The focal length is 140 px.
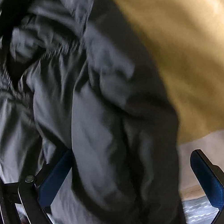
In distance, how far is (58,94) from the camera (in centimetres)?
11.0

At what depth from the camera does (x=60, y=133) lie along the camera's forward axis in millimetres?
108

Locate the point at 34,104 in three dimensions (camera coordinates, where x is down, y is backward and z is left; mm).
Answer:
(-7, -121, 77)

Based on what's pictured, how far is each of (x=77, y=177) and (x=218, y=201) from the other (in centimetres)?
9.9

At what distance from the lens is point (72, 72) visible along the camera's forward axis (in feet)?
0.347

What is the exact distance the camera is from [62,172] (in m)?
0.091

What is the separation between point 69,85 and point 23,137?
0.295 feet

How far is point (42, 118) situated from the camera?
116 millimetres

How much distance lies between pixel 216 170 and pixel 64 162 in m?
0.105

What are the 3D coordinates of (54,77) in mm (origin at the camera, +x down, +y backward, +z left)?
(-29, -112, 51)

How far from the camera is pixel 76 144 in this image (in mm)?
97

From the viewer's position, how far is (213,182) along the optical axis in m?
0.060

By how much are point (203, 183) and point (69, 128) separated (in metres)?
0.109

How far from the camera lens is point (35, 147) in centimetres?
13.4

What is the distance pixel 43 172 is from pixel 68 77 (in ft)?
0.244

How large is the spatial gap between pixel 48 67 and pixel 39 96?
2.8 cm

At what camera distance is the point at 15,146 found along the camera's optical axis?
14.0cm

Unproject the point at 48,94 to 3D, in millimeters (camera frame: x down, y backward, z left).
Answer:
(-15, -112, 56)
